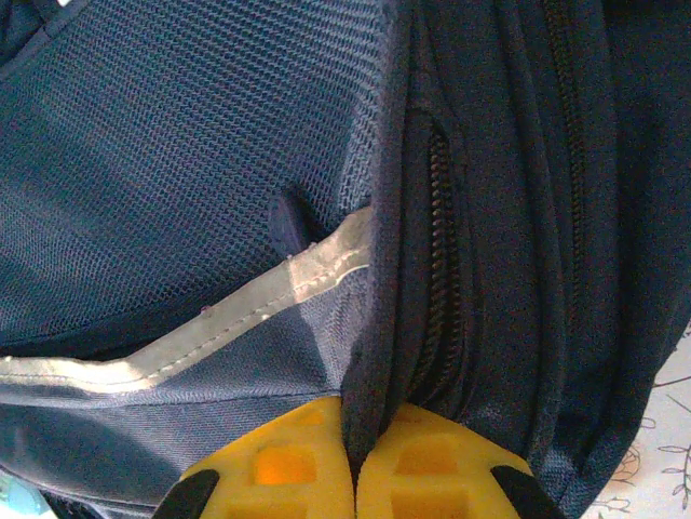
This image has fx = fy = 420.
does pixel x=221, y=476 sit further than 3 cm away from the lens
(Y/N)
Y
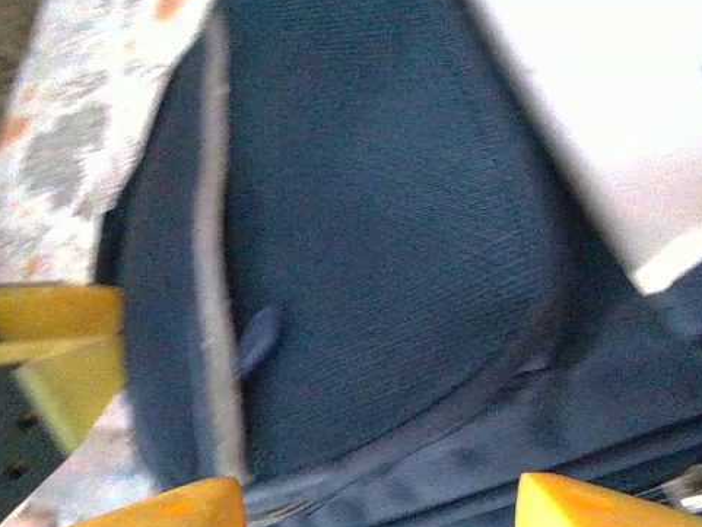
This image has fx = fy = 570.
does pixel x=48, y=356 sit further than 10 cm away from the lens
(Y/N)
Y
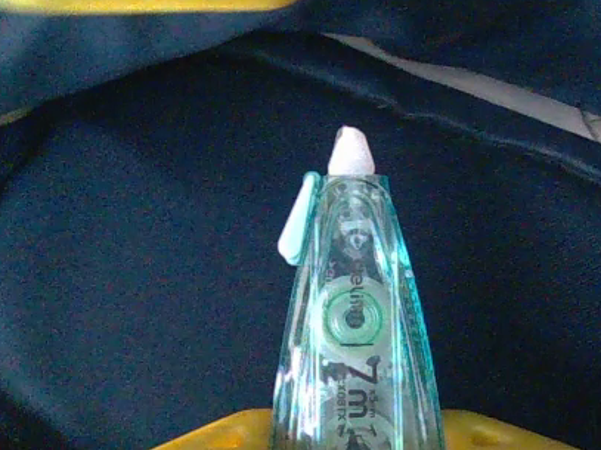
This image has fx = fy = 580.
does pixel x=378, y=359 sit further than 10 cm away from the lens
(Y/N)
N
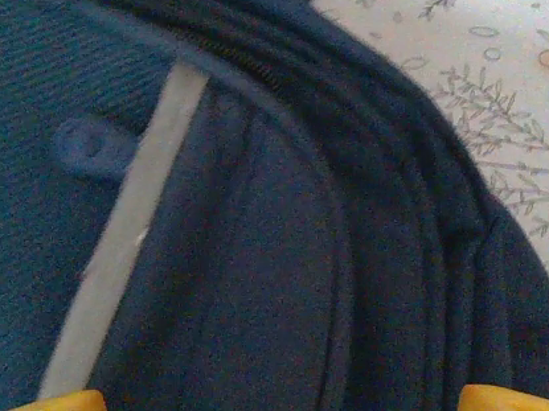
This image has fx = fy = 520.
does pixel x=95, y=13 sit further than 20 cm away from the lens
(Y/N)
N
